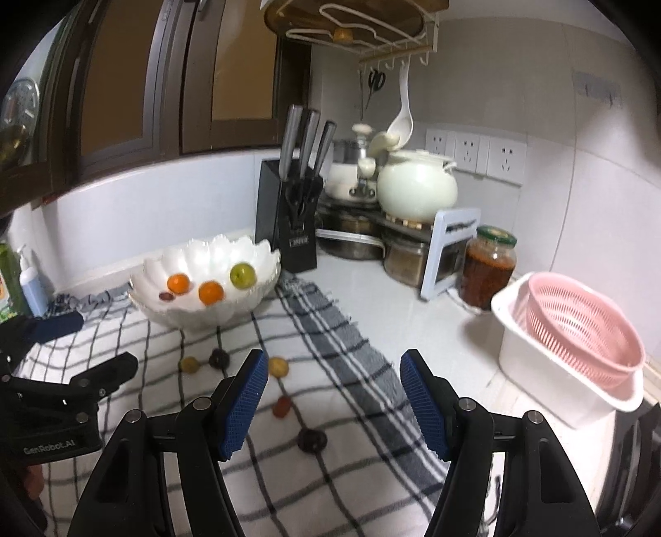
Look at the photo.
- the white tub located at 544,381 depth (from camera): 21.8 centimetres.
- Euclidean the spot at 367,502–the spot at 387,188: 45.2 centimetres.
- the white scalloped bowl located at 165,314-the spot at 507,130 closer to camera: The white scalloped bowl located at 165,314.
